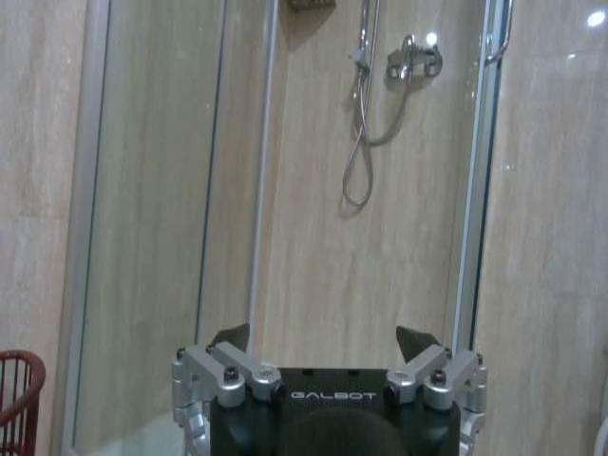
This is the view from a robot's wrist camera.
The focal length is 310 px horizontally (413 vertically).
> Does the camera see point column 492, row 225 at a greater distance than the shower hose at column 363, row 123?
No.
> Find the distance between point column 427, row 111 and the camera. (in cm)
112.9cm.
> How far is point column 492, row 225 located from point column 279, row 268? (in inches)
32.0in.
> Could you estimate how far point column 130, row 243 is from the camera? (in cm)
77.3cm.
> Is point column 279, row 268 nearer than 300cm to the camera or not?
Yes.
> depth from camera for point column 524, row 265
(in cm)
98.8cm.
